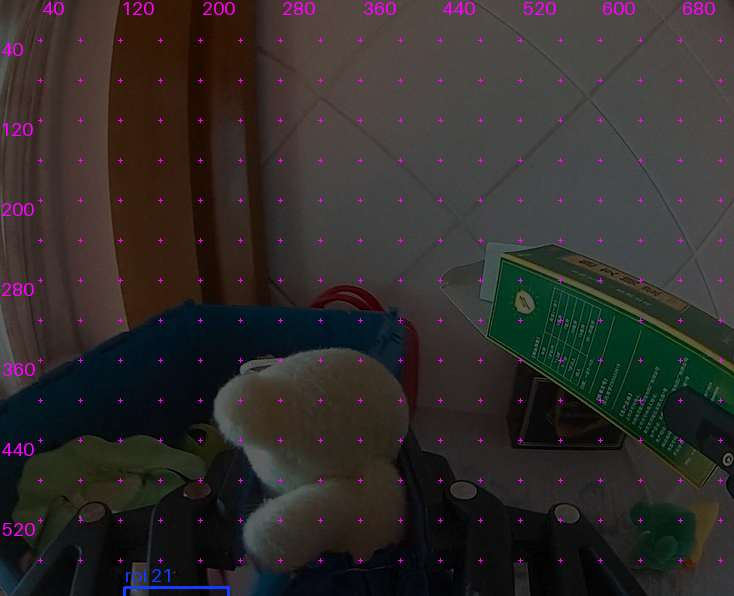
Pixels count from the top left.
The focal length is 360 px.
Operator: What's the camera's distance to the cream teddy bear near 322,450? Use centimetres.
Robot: about 7.8 cm
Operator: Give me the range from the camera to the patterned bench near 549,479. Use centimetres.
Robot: about 53.4 cm
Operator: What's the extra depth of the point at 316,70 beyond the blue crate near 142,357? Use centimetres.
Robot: about 21.5 cm
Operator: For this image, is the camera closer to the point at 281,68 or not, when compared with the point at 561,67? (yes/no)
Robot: no
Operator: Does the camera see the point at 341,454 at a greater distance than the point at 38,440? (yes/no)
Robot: no
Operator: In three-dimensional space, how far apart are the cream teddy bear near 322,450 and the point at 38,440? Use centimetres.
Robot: about 43.4 cm
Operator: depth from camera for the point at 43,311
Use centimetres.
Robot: about 94.0 cm
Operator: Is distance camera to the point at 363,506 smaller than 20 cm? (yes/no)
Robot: yes
